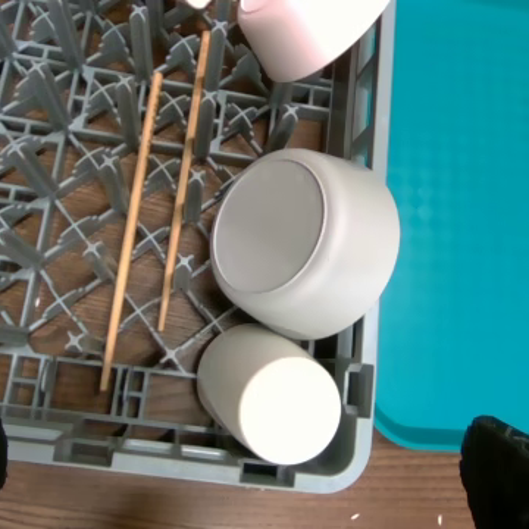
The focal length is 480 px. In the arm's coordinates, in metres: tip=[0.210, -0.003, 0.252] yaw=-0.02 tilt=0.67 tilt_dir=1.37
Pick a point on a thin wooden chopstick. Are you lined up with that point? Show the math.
Thin wooden chopstick: pixel (157, 75)
Going straight down, the gripper lands at: (184, 384)
Error right in the picture ≈ -0.028 m
Error up in the picture ≈ 0.229 m
Picture right, in the arm's axes = (cos(yaw), sin(yaw)) = (cos(-0.02), sin(-0.02)) = (1.000, -0.020)
Picture up, in the arm's axes = (-sin(yaw), cos(yaw)) = (0.020, 1.000)
Move = error right · picture right + error up · picture up = -0.028 · (1.000, -0.020) + 0.229 · (0.020, 1.000) = (-0.023, 0.230) m
New position = tip + move = (0.210, -0.003) + (-0.023, 0.230) = (0.187, 0.227) m
Length of the move = √((-0.023)² + 0.230²) = 0.231 m
Lined up (within 0.02 m)? 0.231 ≥ 0.02, so no
